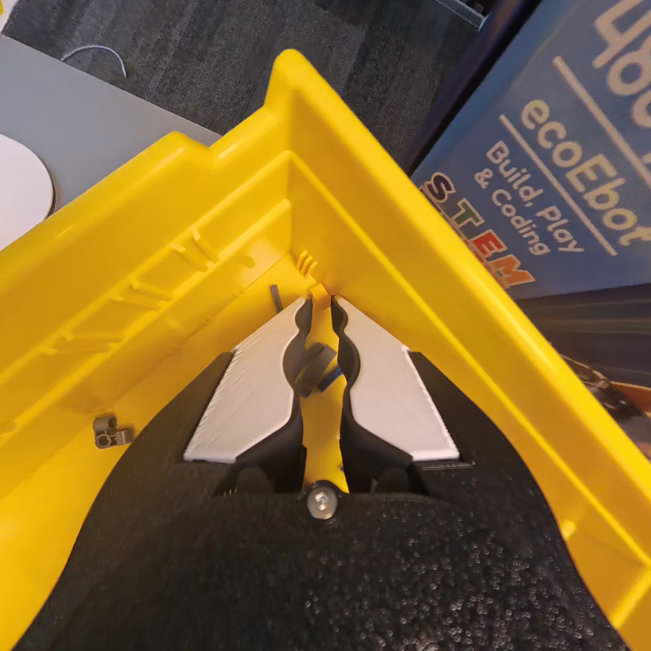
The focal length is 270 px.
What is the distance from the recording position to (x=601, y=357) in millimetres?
89

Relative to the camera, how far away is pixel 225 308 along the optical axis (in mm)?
155

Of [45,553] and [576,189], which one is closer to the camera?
[576,189]

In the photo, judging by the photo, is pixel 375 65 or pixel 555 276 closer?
pixel 555 276

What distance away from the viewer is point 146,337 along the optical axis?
4.50 inches

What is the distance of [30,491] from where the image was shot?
0.453 feet

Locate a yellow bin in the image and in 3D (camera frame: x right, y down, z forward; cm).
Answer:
(352, 176), at (0.8, -4.1, 7.6)

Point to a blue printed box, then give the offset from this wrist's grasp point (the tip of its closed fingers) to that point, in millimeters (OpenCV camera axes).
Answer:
(546, 176), offset (50, -20, -90)

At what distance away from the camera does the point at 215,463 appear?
0.062 m

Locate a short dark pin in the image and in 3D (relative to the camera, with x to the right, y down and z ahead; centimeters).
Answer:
(274, 296), at (-2.9, -1.7, 15.8)

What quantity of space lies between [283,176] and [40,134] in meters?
0.159

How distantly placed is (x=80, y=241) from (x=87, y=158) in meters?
0.141

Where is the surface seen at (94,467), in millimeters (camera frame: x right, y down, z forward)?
(-121, 74, 143)

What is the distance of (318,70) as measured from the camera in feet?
2.929

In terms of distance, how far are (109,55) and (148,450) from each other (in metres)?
1.257

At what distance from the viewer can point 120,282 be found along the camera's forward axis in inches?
3.16

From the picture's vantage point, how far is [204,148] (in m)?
0.069

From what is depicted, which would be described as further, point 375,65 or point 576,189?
point 375,65

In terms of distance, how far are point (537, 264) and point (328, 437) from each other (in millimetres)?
131

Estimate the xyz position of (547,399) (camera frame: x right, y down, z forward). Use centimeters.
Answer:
(6.4, 2.1, 7.8)
